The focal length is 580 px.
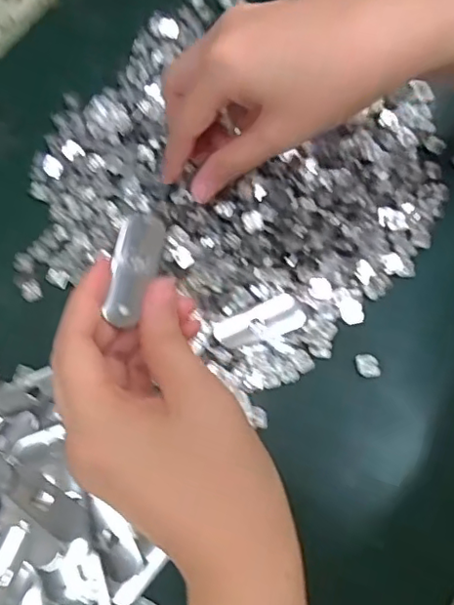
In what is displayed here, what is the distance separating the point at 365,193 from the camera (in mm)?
369

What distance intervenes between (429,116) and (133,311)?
0.250m

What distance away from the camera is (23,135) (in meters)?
0.358

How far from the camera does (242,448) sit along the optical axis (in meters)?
0.216

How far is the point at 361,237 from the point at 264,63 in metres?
0.134

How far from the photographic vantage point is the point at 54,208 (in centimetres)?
34.3

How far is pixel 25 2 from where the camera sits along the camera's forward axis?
39.3 cm

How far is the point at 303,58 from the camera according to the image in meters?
0.257

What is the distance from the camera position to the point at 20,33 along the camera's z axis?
38.5cm

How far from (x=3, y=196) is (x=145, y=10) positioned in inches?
6.55

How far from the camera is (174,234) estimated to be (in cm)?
34.4

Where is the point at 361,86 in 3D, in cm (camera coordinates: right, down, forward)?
(5.4, -9.2, 26.7)

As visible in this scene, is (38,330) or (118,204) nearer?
(38,330)

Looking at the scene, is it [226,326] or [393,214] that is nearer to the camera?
[226,326]

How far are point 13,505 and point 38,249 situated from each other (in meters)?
0.147

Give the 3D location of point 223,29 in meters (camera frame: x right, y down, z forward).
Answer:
(-0.004, -0.121, 0.267)

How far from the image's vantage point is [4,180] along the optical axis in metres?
0.346

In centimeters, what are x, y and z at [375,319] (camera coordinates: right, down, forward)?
(8.0, 1.0, 35.0)

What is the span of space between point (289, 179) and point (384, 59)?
4.28 inches

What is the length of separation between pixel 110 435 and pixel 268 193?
0.207 metres
